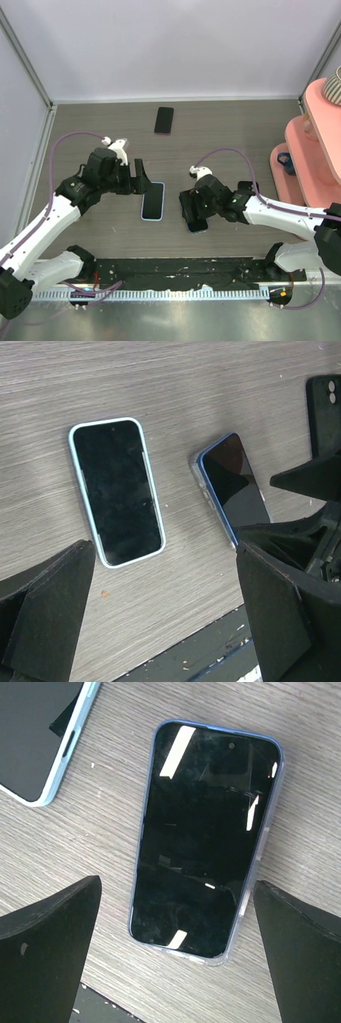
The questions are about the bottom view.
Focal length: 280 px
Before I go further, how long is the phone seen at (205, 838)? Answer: 0.148 m
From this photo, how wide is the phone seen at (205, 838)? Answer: 0.076 m
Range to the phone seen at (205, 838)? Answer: 0.169 m
